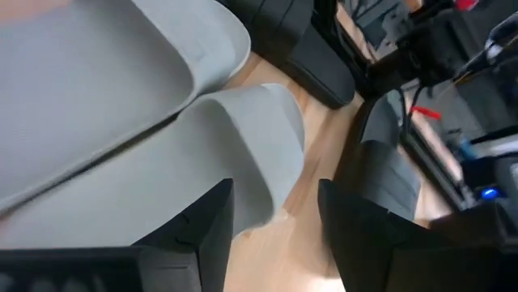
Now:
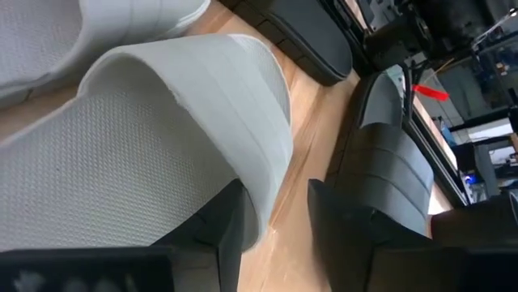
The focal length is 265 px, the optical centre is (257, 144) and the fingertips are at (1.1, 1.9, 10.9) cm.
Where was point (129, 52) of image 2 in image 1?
[213, 97]
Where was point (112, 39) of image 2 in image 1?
[205, 89]
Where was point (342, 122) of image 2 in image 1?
[347, 138]
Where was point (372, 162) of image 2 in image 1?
[367, 171]
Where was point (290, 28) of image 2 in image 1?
[304, 68]
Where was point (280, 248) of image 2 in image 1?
[296, 231]
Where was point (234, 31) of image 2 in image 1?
[264, 76]
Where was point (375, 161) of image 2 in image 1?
[369, 170]
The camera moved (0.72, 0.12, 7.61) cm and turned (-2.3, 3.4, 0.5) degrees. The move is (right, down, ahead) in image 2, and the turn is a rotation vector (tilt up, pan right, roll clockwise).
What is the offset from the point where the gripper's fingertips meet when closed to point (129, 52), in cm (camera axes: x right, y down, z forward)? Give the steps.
In image 1: (213, 97)
Lens distortion: small
Corrected for the turn = (213, 97) rotated by (2.3, -3.4, -0.5) degrees = (196, 86)
Parallax in x = 196 − 129 = 67 px
Pixels from centre = 196 − 257 = -61 px
Depth = (focal length × move right − pixels from centre × move ahead) ÷ parallax = (265 × 0.72 − (-61) × 7.61) ÷ 67 = (190.8 − (-464.21)) ÷ 67 = 655.01 ÷ 67 = 9.8 cm
Right of the camera = (x − centre x) × depth ÷ focal length = (129 − 257) × 9.8 ÷ 265 = -4.7 cm
Down from the camera = (y − centre y) × depth ÷ focal length = (52 − 144) × 9.8 ÷ 265 = -3.4 cm
From the fingertips = (right, down, depth) − fingertips = (-4.7, -3.4, 9.8) − (1.1, 1.9, 10.9) = (-5.8, -5.3, -1.1) cm
Between the fingers? no
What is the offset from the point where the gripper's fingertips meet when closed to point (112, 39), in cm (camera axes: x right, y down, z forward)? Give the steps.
In image 1: (205, 89)
Lens distortion: small
Corrected for the turn = (205, 89) rotated by (2.3, -3.4, -0.5) degrees = (187, 78)
Parallax in x = 187 − 112 = 75 px
Pixels from centre = 187 − 257 = -70 px
Depth = (focal length × move right − pixels from centre × move ahead) ÷ parallax = (265 × 0.72 − (-70) × 7.61) ÷ 75 = (190.8 − (-532.7)) ÷ 75 = 723.5 ÷ 75 = 9.6 cm
Right of the camera = (x − centre x) × depth ÷ focal length = (112 − 257) × 9.6 ÷ 265 = -5.3 cm
Down from the camera = (y − centre y) × depth ÷ focal length = (39 − 144) × 9.6 ÷ 265 = -3.8 cm
From the fingertips = (right, down, depth) − fingertips = (-5.3, -3.8, 9.6) − (1.1, 1.9, 10.9) = (-6.4, -5.7, -1.3) cm
Between the fingers? no
